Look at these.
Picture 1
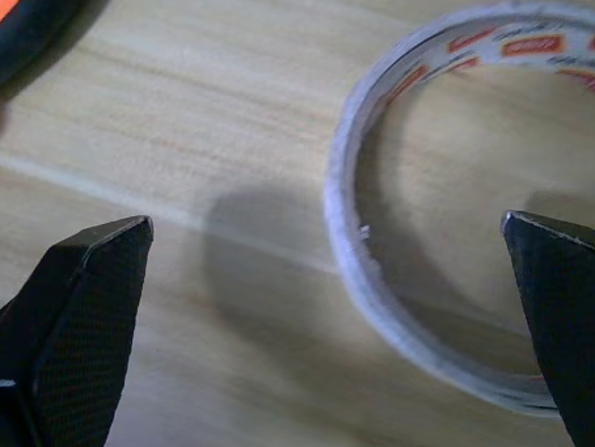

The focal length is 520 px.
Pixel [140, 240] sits 0.094 m from the camera.
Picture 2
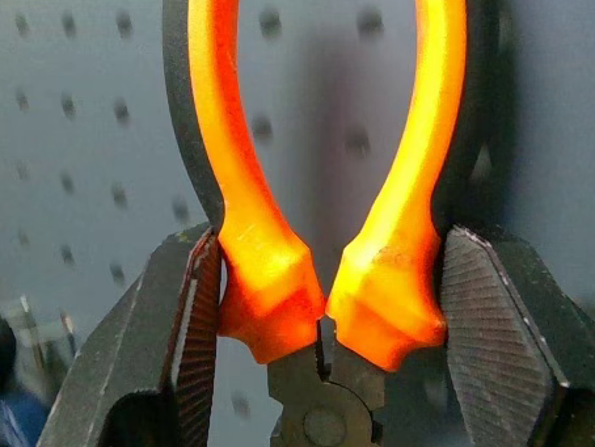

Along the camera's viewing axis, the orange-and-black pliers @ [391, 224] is 0.085 m out.
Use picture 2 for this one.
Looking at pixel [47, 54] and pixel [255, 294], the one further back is pixel [47, 54].
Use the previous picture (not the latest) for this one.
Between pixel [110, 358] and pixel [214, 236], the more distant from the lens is pixel [214, 236].
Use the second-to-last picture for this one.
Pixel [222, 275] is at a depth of 0.118 m.
